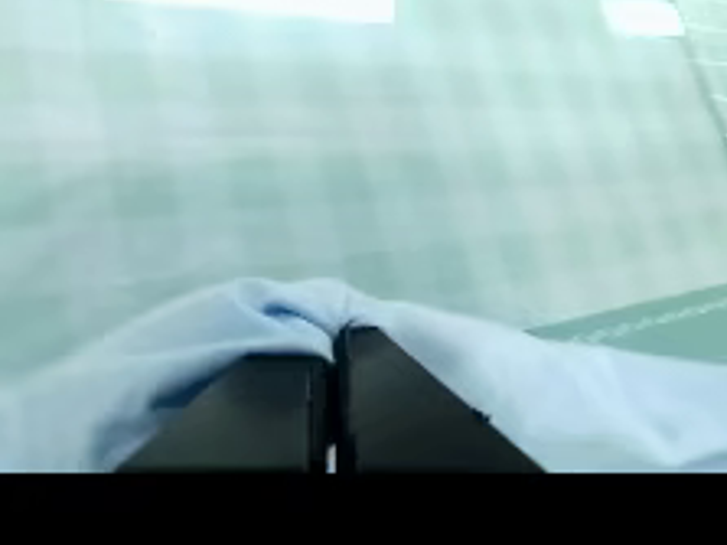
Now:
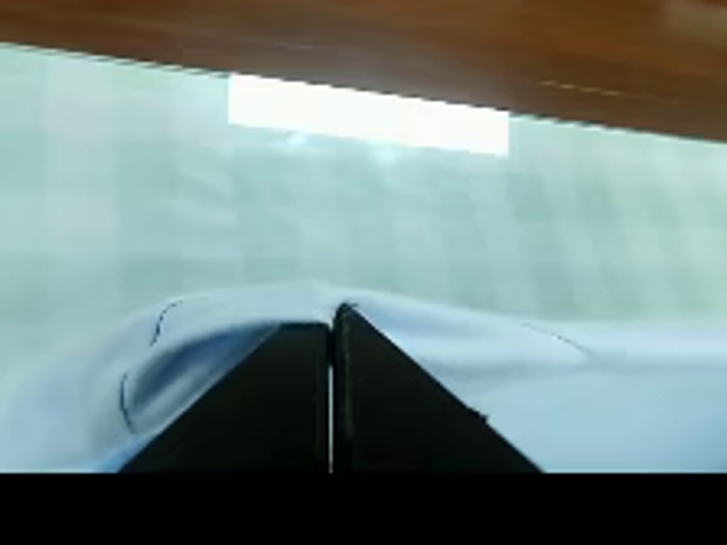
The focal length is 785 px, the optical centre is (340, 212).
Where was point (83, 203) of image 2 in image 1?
out of view
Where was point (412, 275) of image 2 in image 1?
[245, 67]
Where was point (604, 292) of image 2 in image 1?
[432, 86]
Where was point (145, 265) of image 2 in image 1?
out of view
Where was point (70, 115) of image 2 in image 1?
out of view
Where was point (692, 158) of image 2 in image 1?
out of view
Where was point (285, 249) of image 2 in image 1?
[115, 41]
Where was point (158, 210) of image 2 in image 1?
out of view
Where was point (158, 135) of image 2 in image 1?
out of view
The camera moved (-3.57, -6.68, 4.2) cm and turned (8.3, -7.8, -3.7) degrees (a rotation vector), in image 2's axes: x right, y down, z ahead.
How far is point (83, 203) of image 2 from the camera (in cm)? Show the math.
Match in image 1: out of view, so can't triangulate
Estimated depth ≈ 45.3 cm
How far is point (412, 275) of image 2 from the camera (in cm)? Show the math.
Match in image 1: (245, 67)
Lens distortion: small
Without the rotation = (245, 67) rotated by (-8.3, 7.8, 3.7) degrees = (359, 181)
Disparity in y = 181 − 275 = -94 px
Pixels from centre = 181 − 212 = -31 px
Depth = (focal length × move down − pixels from centre × move ahead) / disparity = (785 × (-6.68) − (-31) × 4.2) / (-94) = (-5243.8 − (-130.2)) / (-94) = -5113.6 / (-94) = 54.4 cm
